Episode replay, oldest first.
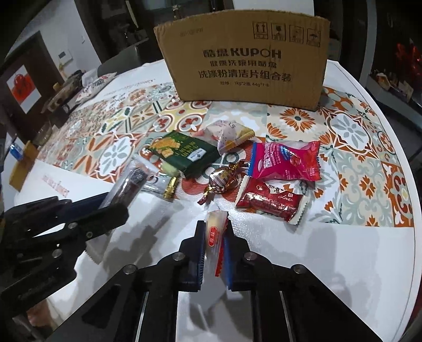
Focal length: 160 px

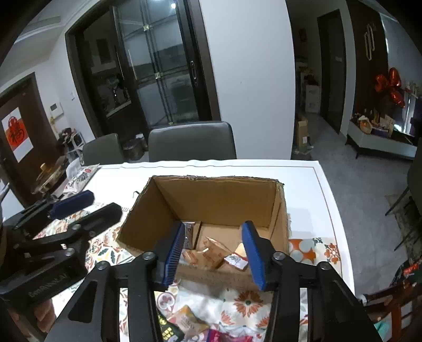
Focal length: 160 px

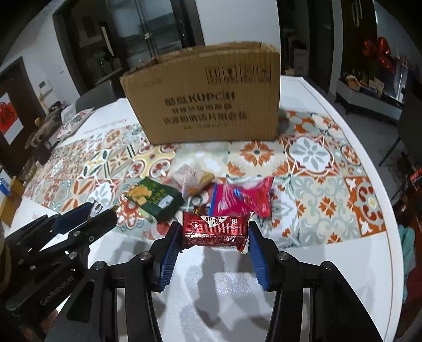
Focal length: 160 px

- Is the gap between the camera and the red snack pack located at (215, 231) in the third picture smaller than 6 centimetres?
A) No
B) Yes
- A
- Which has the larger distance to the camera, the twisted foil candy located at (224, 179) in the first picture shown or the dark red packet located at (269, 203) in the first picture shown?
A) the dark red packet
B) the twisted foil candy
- B
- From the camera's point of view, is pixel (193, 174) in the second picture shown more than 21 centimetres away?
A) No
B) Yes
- B
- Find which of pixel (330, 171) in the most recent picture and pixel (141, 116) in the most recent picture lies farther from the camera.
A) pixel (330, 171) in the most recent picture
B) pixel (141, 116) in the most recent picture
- B
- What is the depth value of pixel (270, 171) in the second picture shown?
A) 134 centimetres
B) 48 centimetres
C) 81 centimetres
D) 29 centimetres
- B
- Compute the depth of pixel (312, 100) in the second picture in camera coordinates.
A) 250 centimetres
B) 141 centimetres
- A
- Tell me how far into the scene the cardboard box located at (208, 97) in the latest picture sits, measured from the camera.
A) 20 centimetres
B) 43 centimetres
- A
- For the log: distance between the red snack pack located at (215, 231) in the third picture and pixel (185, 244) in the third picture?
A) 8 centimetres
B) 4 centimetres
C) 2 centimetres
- C
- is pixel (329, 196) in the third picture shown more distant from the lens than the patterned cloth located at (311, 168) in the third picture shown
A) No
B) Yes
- A
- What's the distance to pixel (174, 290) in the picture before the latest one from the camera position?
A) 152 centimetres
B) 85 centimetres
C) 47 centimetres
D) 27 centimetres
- D
